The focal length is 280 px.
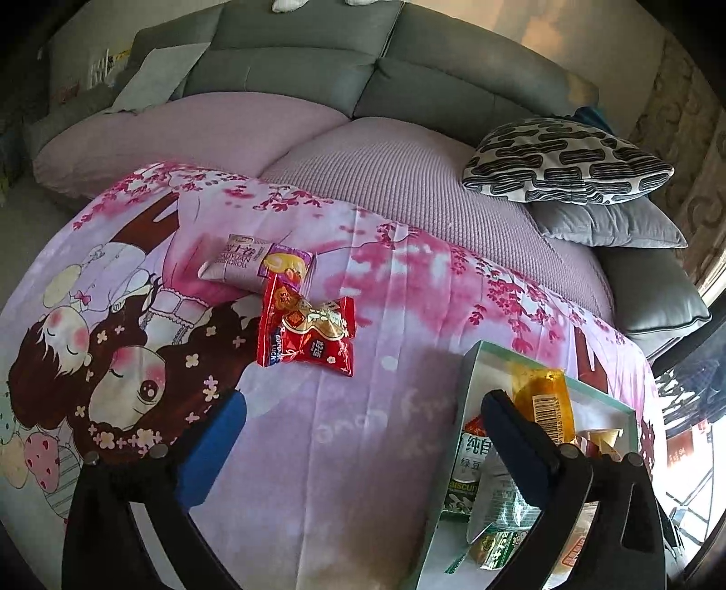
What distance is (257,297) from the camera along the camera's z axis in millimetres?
238

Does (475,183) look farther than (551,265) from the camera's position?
Yes

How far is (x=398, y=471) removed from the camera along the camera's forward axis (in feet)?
0.582

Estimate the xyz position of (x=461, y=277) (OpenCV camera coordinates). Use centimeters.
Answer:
(11.3, -3.9, 30.2)

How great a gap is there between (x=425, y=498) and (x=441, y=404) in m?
0.079

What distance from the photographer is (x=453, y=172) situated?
1.486ft

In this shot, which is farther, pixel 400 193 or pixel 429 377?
pixel 400 193

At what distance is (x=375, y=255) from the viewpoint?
0.295 meters

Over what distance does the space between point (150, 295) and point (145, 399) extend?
10.0 cm

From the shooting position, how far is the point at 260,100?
23.81 inches

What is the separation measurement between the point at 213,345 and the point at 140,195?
28.1cm

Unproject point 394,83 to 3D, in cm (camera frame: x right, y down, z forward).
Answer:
(9.8, -69.6, 63.2)

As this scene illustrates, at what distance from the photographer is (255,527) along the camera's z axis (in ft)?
0.442

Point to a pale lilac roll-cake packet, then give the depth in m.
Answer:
[254, 266], 0.217 m

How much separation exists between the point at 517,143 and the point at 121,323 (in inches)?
24.92

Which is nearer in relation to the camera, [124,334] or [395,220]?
[124,334]

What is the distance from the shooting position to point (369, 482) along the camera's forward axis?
0.555 feet

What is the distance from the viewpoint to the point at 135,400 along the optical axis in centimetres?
15.9
